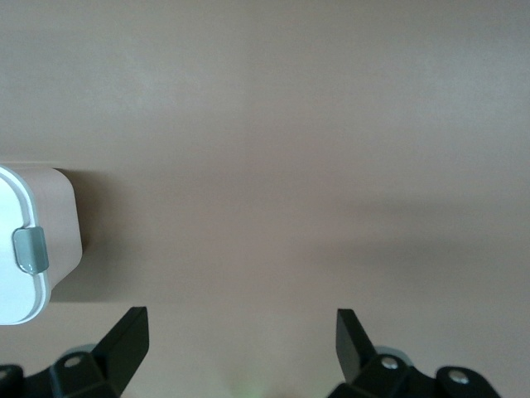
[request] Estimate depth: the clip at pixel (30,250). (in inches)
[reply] It's about 16.1 in away.
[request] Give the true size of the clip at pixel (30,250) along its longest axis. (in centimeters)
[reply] My estimate is 6.2 cm.
